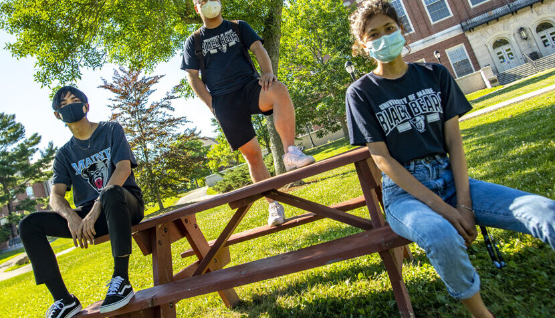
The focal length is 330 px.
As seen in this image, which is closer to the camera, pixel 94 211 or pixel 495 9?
pixel 94 211

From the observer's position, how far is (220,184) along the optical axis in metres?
19.5

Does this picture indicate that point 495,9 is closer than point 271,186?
No

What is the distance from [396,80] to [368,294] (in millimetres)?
1704

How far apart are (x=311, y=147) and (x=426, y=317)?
34.8 metres

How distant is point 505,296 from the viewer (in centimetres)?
207

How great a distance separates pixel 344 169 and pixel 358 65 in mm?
14011

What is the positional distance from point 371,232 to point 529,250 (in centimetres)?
135

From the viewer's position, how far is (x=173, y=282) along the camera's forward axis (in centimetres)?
260

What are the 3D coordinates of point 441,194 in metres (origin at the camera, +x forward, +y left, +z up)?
(2.01, -0.99, -0.21)

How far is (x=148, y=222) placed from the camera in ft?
8.73

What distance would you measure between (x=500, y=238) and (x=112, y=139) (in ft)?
11.6

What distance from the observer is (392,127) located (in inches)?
81.1

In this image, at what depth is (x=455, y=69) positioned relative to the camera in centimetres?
3075

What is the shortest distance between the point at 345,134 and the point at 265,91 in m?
25.6

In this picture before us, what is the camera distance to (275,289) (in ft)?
11.1

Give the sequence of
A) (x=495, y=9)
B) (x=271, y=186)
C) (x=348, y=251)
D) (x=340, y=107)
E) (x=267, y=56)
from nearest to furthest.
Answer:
(x=348, y=251)
(x=271, y=186)
(x=267, y=56)
(x=340, y=107)
(x=495, y=9)

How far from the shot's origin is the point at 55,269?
261cm

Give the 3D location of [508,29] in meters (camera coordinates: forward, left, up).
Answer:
(28.66, -19.86, 11.12)

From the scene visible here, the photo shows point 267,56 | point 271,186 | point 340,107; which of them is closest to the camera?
point 271,186

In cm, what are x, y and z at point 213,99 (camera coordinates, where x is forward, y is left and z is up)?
(334, 64, 60)

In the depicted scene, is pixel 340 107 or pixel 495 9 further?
pixel 495 9

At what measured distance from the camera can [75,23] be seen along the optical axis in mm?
9305
